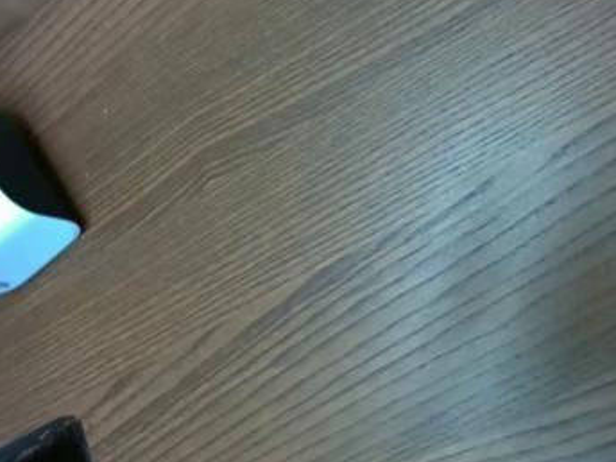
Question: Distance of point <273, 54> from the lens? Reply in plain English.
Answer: Point <273, 54> sits about 353mm away.

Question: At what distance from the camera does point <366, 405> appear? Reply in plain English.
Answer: About 331mm.

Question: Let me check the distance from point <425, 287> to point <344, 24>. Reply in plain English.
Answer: Roughly 158mm.

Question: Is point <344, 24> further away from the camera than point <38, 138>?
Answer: no

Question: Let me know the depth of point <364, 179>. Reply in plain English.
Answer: Its depth is about 331mm.

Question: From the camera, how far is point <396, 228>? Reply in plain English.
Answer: The camera is 324mm from point <396, 228>.

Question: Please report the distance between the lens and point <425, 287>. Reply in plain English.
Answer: 317mm or so.

